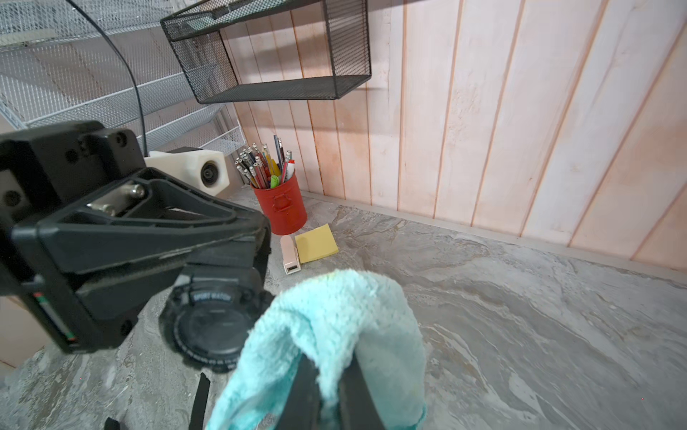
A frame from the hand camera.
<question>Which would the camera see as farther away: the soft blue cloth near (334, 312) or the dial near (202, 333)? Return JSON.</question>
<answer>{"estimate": "dial"}</answer>
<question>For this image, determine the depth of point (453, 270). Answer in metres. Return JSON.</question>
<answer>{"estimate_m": 0.39}</answer>
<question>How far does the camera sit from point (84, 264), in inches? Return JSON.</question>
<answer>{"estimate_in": 4}</answer>
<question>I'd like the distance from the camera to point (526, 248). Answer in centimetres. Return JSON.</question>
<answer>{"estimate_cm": 39}</answer>
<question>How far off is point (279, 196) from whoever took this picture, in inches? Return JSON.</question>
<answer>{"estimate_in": 19}</answer>
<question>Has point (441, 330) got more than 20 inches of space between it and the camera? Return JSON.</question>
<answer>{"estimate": false}</answer>
